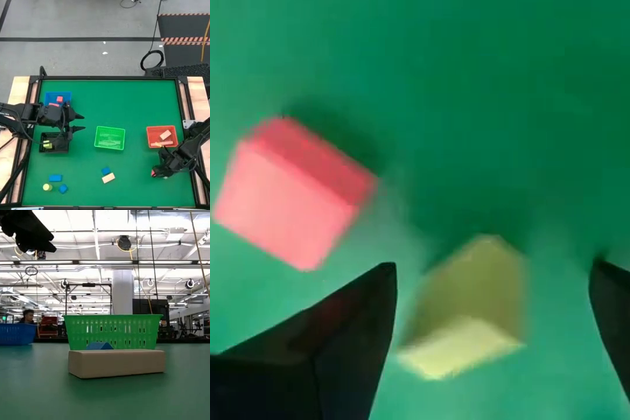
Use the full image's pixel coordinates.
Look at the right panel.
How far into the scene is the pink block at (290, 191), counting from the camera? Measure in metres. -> ~0.094 metres
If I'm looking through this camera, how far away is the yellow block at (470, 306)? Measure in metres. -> ~0.088 metres
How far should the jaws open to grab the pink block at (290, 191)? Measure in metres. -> ~0.032 metres
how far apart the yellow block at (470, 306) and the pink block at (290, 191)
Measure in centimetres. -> ~5.3 centimetres
